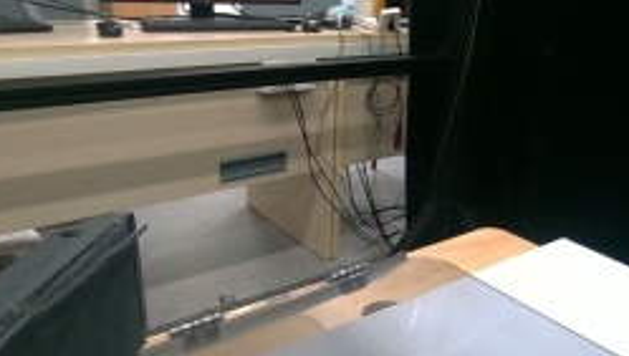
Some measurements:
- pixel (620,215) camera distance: 4.3 ft.
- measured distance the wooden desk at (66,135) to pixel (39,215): 0.7 ft.
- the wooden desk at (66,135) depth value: 4.2 ft.
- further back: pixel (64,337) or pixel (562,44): Pixel (562,44).
